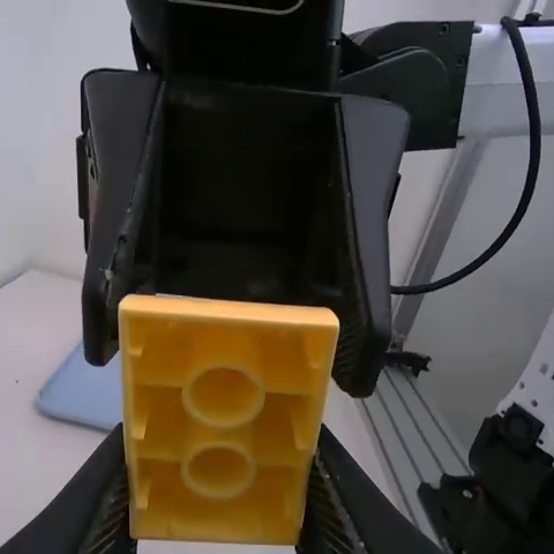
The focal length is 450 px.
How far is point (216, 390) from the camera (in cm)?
7.4
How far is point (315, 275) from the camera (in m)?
0.14
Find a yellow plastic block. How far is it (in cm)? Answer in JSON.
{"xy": [225, 424], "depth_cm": 7.2}
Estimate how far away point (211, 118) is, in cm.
12.9
